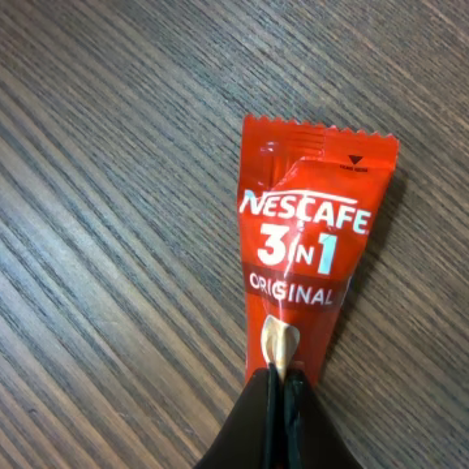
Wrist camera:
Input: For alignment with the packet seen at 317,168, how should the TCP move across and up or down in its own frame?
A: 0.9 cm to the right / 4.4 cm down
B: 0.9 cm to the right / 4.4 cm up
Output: B: 0.9 cm to the right / 4.4 cm up
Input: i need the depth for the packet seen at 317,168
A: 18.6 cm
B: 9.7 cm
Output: B: 9.7 cm
